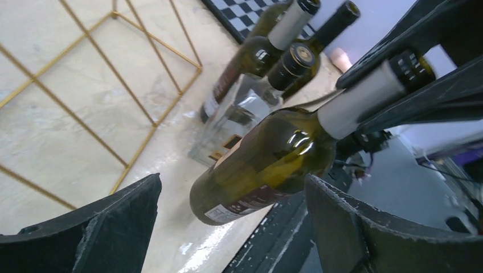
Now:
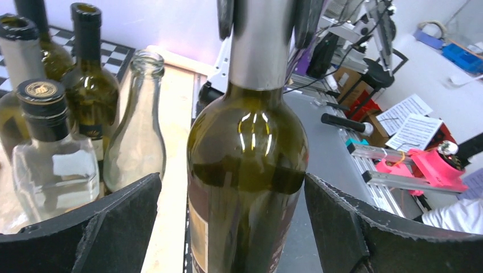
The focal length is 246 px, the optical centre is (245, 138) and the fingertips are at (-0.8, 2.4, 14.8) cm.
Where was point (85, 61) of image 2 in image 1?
[316, 41]
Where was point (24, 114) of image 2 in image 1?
[282, 62]
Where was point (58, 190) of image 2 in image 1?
[232, 114]
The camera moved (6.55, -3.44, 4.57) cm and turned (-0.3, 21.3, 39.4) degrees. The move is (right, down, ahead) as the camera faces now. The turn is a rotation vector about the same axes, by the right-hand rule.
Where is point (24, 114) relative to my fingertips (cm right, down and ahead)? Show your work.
In image 1: (282, 62)
Lens distortion: small
Without the rotation = (282, 62) rotated by (0.3, -21.3, -39.4) degrees = (135, 82)
Disparity in x = 135 - 24 = 111 px
Pixels from centre = 135 - 245 = -110 px
Depth = (focal length × move right - pixels from centre × move ahead) / disparity = (246 × 6.55 - (-110) × 4.57) / 111 = (1611.3 - (-502.7)) / 111 = 2114 / 111 = 19.0 cm
Right of the camera ≈ -17.3 cm
Down from the camera ≈ -1.9 cm
Offset = (right, down, depth) - fingertips = (-17.3, -1.9, 19.0) - (-0.8, 2.4, 14.8) = (-16.5, -4.3, 4.2) cm
Is that point where the fingertips would close? no
